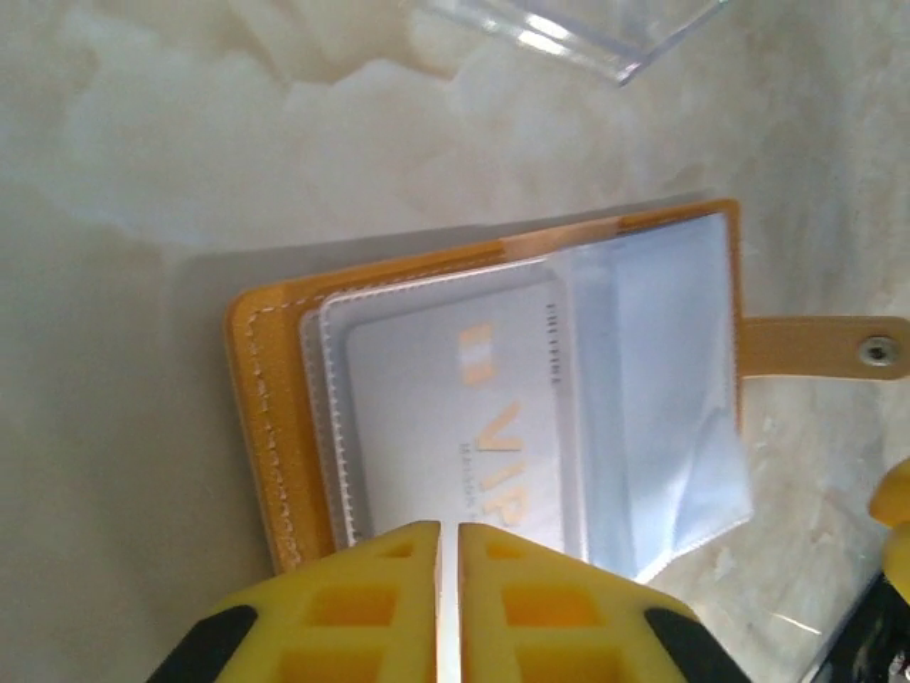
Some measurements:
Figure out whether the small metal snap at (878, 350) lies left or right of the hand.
Right

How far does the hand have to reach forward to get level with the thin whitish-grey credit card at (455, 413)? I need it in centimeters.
2.0 cm

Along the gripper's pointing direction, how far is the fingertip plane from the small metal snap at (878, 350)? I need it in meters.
0.080 m

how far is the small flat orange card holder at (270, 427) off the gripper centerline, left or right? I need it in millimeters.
Left: 28 mm

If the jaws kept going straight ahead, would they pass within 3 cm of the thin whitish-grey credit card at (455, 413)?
Yes

